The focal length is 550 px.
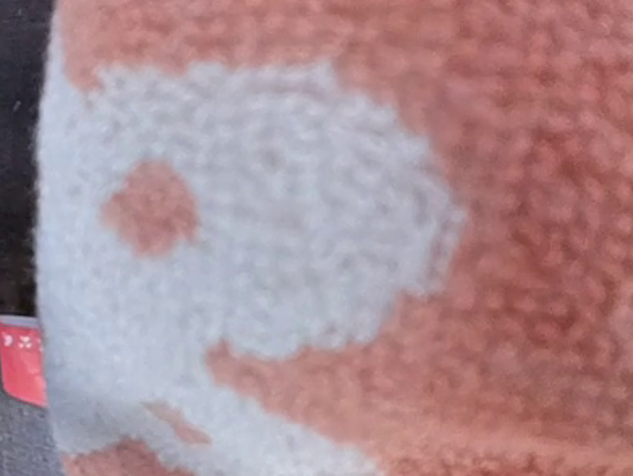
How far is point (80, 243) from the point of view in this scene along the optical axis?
59 mm

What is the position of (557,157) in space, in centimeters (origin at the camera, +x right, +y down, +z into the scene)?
(2.3, -0.8, 4.9)

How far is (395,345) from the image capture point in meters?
0.052

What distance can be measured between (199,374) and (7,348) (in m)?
0.060

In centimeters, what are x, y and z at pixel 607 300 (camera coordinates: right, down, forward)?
(2.8, 0.5, 4.8)

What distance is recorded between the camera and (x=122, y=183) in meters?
0.057

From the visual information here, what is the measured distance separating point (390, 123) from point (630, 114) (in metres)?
0.024

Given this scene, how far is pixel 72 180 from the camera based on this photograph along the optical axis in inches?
2.33

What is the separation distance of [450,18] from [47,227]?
0.051 metres

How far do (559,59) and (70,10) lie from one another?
5.4cm

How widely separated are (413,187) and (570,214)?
15 millimetres

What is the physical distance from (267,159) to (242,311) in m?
0.015

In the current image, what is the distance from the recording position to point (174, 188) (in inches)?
2.18

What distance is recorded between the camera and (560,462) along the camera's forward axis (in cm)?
5.0

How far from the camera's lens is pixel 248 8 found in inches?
2.07

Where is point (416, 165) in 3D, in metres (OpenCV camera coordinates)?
(0.009, -0.007, 0.051)

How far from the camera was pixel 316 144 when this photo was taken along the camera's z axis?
52 mm

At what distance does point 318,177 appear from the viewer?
0.052m
